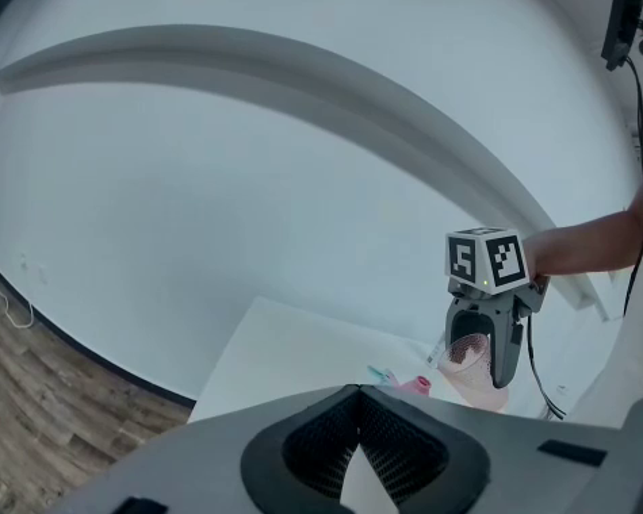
Please give distance of the point at (172, 328) from the point at (421, 217). (Unit: cm)
=> 104.0 centimeters
Please give distance of the point at (339, 218) from the point at (398, 240). (Unit: cm)
=> 22.1 centimeters
Please give distance of the point at (348, 265) from the point at (207, 333). (Unit: cm)
=> 59.5 centimeters
What's the depth of the point at (370, 303) in this frame (cm)?
=> 72.1 centimeters
Along the viewing direction, how far away is the point at (398, 240) (cm)?
=> 68.4 centimeters
